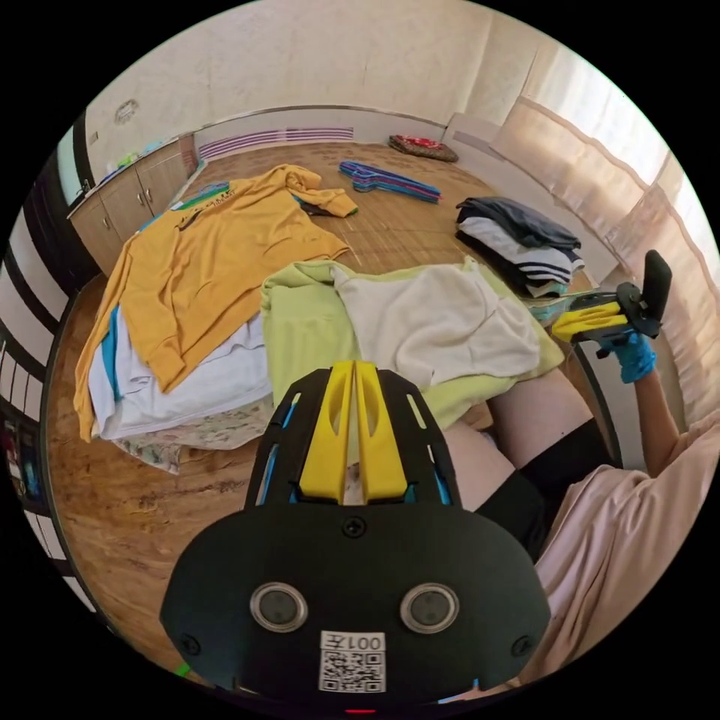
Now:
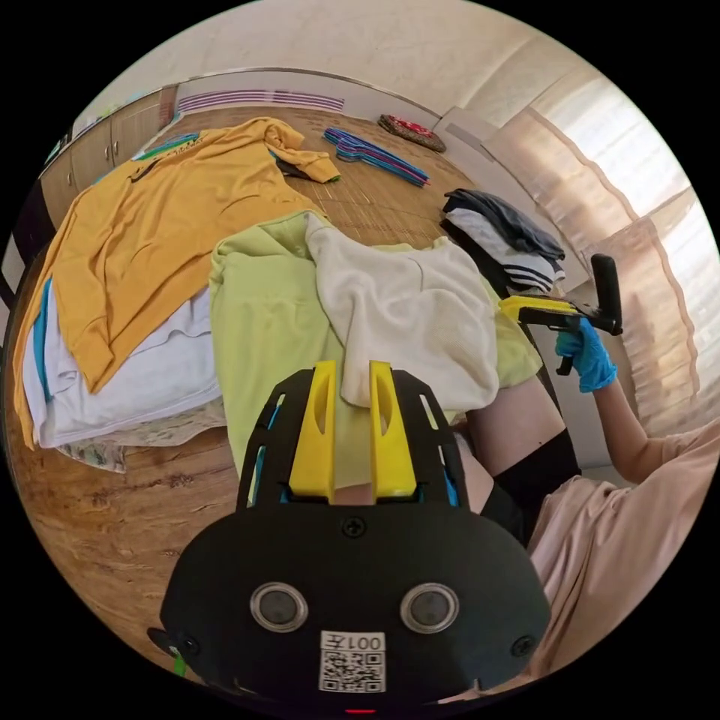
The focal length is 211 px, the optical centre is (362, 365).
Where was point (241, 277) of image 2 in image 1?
[283, 303]
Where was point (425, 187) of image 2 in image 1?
[439, 202]
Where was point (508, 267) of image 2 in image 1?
[521, 265]
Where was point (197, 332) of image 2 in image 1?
[253, 345]
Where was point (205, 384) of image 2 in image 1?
[261, 382]
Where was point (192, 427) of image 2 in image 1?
[246, 431]
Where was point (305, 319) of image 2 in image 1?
[333, 331]
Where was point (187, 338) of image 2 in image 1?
[246, 350]
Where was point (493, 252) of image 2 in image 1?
[505, 253]
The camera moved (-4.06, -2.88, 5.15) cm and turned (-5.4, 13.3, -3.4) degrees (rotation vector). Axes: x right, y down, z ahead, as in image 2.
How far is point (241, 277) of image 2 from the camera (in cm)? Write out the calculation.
In image 1: (283, 303)
Lens distortion: too large to triangulate
Estimated depth: about 18.5 cm
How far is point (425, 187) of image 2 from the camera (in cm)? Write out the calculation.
In image 1: (439, 202)
Lens distortion: too large to triangulate
Estimated depth: about 62.0 cm
